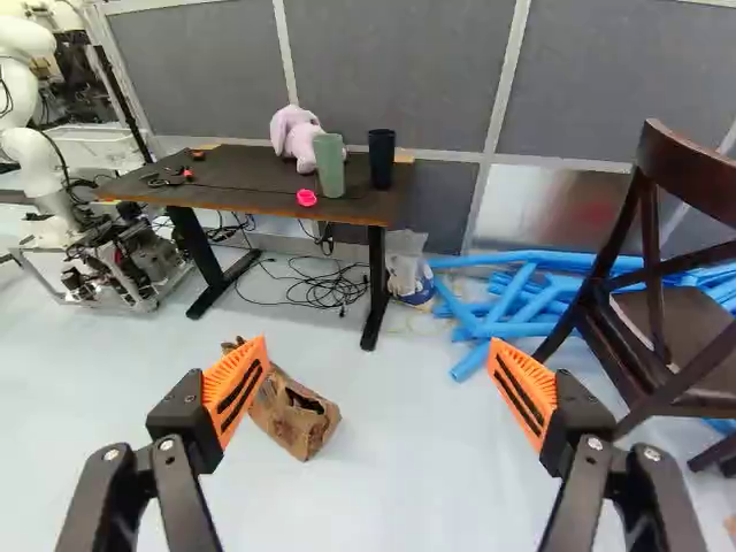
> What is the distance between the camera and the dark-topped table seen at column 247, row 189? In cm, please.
93.5 cm
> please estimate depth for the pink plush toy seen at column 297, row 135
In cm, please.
101.8 cm
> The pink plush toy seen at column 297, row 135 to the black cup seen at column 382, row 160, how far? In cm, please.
38.9 cm
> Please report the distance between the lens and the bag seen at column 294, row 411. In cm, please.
74.5 cm
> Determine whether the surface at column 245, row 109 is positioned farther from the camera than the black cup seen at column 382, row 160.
yes
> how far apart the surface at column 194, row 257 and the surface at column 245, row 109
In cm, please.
73.0 cm
